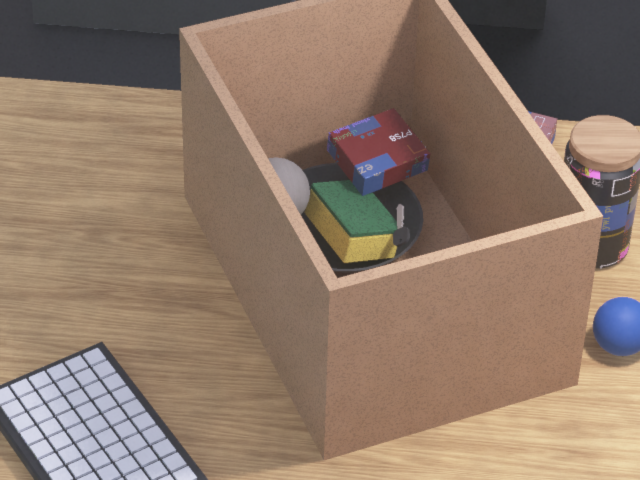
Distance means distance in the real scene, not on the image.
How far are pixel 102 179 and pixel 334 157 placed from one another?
0.822 feet

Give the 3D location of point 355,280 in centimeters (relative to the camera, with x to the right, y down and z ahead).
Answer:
(3.0, 3.4, 187.5)

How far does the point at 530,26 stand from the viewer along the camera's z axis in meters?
3.80

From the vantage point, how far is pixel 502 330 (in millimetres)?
1991

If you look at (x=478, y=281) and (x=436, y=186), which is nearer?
(x=478, y=281)

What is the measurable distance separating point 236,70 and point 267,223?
23.0cm

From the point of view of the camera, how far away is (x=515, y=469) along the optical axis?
201.4 centimetres

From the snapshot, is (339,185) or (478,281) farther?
(339,185)

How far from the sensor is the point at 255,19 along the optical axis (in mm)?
2130

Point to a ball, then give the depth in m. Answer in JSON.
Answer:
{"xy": [618, 326], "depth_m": 2.081}

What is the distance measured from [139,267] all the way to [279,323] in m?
0.21

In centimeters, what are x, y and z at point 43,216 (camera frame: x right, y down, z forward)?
(-28.1, -2.4, 224.4)

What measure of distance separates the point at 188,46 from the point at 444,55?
257 mm

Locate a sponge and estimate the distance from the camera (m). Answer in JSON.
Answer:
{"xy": [351, 221], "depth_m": 2.146}

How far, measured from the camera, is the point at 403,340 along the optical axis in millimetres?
1946

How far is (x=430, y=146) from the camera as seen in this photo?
2271 millimetres

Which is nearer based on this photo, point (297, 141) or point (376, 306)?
point (376, 306)

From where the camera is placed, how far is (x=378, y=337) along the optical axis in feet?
6.33

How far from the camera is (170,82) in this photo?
12.102 feet
